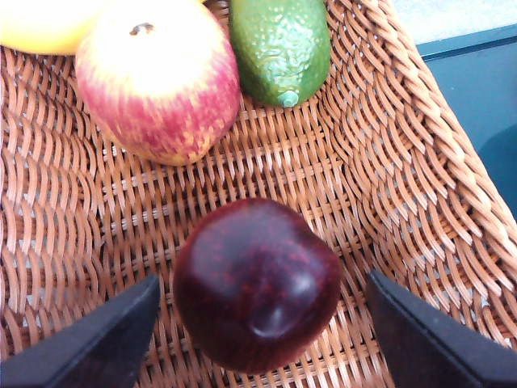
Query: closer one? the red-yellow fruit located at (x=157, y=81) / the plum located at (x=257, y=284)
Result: The plum.
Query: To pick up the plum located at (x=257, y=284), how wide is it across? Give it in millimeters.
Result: 56 millimeters.
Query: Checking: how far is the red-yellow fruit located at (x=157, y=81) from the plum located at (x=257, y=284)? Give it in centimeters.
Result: 8.6 centimeters.
